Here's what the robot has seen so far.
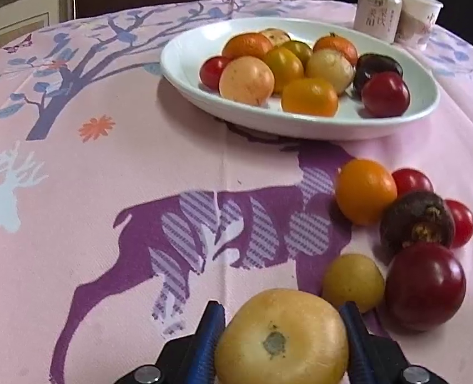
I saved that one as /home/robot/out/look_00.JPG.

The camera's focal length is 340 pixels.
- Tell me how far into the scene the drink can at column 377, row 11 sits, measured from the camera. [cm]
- 40.7 cm
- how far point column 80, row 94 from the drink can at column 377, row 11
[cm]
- 39.6 cm
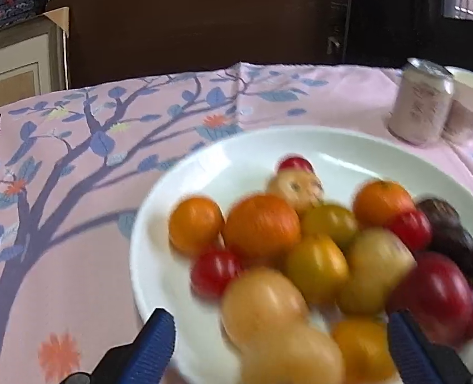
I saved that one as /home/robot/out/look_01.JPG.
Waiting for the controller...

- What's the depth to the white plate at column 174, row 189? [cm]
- 23.8 cm
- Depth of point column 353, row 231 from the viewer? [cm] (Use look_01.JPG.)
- 19.8 cm
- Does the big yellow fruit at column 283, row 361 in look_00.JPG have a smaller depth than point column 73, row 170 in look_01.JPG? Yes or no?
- Yes
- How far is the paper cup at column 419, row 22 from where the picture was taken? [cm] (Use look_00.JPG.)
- 41.4 cm
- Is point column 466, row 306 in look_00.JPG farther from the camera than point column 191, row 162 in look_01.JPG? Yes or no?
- No
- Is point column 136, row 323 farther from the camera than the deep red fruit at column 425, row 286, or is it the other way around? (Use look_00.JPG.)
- Point column 136, row 323
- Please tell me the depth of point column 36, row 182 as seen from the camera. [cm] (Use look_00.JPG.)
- 21.9 cm
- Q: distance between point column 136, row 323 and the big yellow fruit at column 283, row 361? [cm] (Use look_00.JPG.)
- 8.8 cm
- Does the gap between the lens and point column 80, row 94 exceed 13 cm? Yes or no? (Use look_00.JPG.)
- Yes
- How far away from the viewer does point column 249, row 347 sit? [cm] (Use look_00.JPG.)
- 8.9 cm
